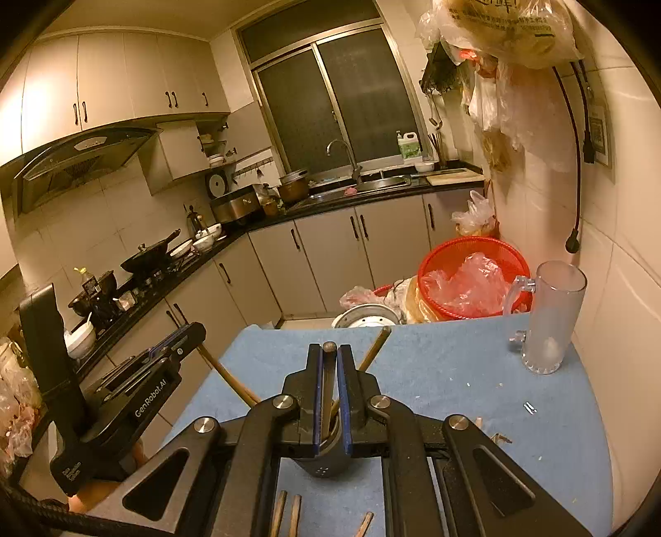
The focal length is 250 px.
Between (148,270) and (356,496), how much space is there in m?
1.411

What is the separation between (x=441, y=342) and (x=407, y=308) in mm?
348

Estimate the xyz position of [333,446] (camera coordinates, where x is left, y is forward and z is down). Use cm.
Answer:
(-0.8, 22.3, 16.5)

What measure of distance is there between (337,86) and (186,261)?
1611 mm

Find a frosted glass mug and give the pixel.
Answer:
[552, 318]

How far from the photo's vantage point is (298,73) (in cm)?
144.9

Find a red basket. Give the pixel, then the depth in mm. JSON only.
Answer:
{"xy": [471, 281], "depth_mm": 568}

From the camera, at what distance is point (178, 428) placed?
0.365m

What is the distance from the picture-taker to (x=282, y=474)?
26.9 centimetres

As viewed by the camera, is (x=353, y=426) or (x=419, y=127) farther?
(x=419, y=127)

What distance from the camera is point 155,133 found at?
3.147 feet

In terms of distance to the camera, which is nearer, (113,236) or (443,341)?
(443,341)

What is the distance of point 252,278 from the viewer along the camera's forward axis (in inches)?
63.33

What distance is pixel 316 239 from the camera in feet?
4.891

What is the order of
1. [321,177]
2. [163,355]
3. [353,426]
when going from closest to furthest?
[353,426]
[163,355]
[321,177]

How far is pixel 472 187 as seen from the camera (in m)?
1.029

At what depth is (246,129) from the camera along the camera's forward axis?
1703mm

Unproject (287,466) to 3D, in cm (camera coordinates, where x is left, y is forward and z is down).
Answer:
(5.3, 27.9, 24.7)

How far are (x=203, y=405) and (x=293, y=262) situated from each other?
127.4cm
